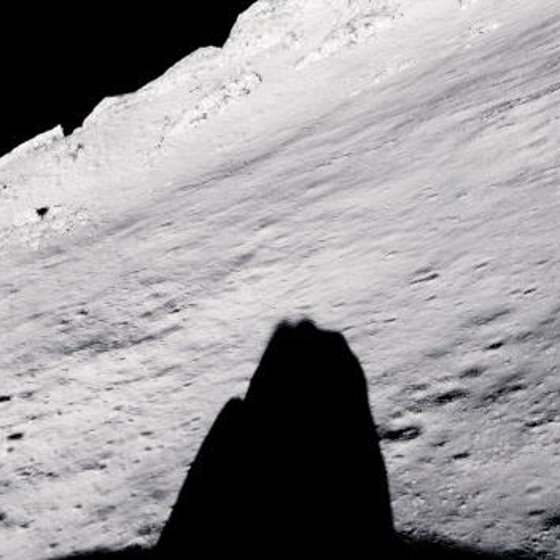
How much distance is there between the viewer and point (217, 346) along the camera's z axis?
58.7ft

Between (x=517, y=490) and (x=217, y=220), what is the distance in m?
23.7

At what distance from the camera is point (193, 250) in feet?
88.0

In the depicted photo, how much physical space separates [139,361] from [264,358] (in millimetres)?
5813

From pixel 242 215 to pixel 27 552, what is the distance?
19764 millimetres

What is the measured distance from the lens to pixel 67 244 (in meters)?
40.3

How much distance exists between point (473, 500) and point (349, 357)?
590 cm

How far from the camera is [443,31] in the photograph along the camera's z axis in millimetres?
50444

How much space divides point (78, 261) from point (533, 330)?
29961 mm

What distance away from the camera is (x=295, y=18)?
225 ft

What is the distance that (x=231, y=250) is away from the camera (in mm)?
24750

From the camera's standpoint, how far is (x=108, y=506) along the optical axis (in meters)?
12.4

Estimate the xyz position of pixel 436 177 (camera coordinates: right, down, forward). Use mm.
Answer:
(6254, -4104, 21064)

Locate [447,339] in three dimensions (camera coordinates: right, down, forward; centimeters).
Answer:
(400, 145, 1242)

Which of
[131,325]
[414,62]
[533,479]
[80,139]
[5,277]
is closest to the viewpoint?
[533,479]

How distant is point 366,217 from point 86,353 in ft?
42.9

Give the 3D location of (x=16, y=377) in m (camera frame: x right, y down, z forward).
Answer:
(-11.44, 4.24, 21.32)

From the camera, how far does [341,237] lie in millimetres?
20815

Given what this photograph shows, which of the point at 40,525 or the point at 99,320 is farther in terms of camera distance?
the point at 99,320

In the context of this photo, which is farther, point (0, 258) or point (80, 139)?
point (80, 139)

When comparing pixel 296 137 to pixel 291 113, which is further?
pixel 291 113

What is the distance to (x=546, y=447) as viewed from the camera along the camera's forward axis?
838cm

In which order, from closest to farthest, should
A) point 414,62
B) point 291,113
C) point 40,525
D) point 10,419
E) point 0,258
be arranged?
point 40,525
point 10,419
point 0,258
point 414,62
point 291,113
